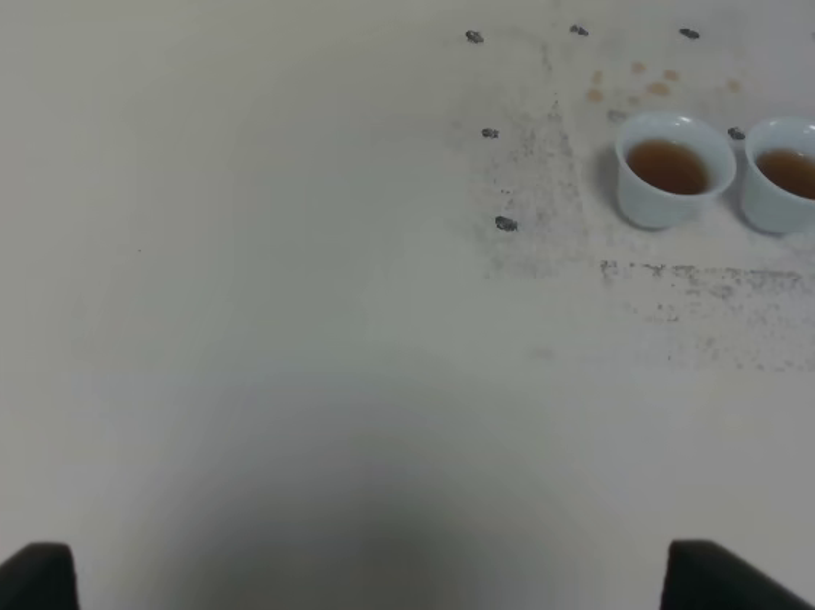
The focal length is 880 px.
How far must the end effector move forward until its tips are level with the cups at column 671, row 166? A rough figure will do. 0.38m
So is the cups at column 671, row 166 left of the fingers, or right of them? right
